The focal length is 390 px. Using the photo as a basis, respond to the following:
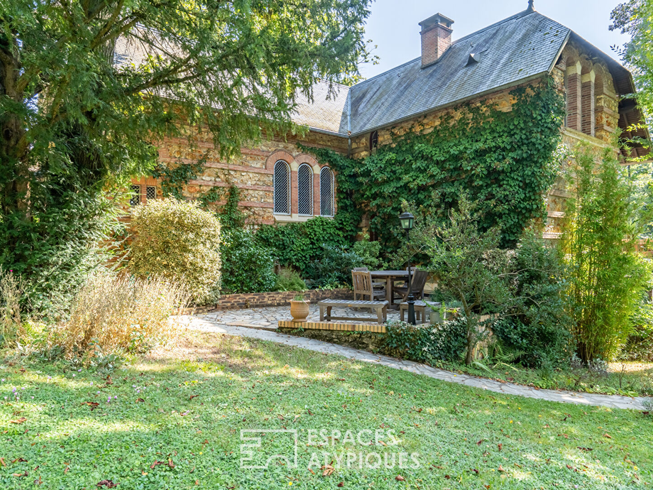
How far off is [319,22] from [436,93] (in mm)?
7603

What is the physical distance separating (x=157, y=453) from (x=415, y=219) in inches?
384

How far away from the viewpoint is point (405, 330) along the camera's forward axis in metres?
7.06

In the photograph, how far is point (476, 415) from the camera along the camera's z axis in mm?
4559

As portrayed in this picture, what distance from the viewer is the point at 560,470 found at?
3365 millimetres

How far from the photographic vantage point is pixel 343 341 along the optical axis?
24.9 ft

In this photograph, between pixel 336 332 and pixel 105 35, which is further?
pixel 336 332

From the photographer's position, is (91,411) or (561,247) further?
(561,247)

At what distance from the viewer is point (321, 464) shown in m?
3.05

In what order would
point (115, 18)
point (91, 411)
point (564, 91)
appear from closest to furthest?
point (91, 411)
point (115, 18)
point (564, 91)

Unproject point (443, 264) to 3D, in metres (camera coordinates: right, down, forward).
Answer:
(2.14, 0.36, 7.18)

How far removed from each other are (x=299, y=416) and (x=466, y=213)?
5.16m

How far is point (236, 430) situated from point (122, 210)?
5791mm

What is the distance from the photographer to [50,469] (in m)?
2.65

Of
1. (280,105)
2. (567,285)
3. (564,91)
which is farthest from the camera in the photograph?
(564,91)

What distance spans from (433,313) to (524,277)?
2.32m

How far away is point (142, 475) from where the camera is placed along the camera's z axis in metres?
2.69

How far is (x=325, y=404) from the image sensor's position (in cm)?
431

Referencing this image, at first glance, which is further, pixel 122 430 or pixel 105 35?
pixel 105 35

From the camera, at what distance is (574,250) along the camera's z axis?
8544mm

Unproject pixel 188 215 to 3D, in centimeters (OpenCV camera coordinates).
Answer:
(-332, -72, 950)

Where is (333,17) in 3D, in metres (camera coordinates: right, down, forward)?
(0.11, -3.81, 6.58)

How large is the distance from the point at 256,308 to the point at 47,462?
7.63 metres
